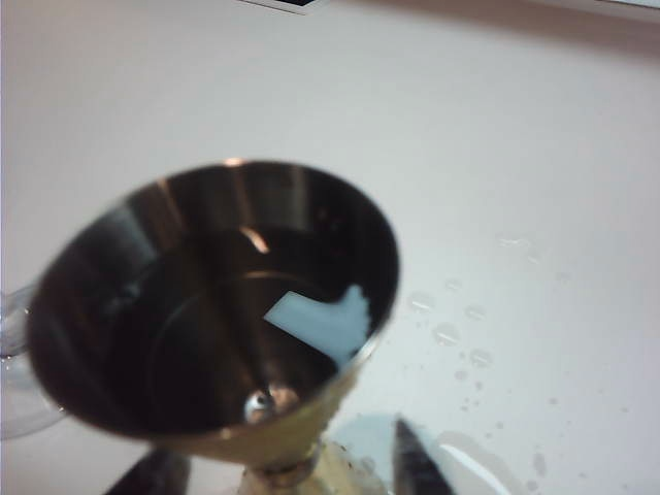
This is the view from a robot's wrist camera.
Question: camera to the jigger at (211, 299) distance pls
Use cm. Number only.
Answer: 7.4

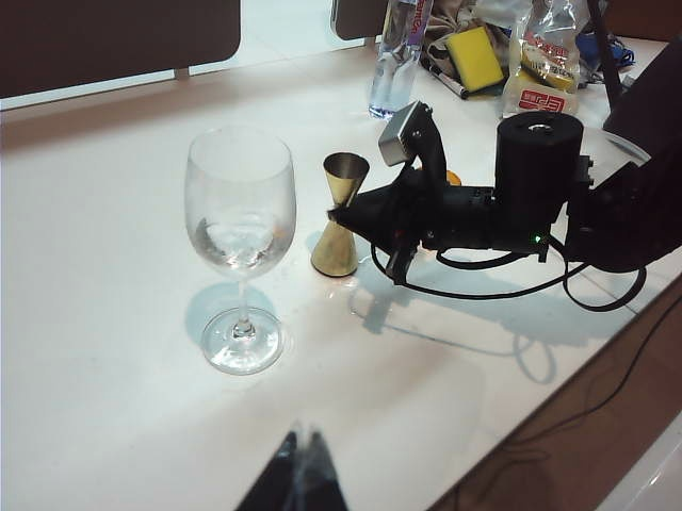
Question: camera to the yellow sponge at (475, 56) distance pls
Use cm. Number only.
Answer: 86.7

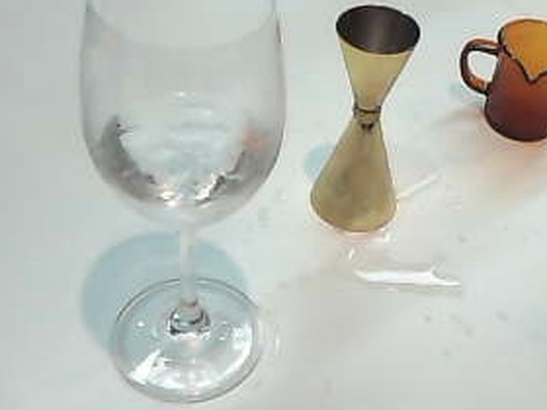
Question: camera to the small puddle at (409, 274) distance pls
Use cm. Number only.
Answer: 49.1

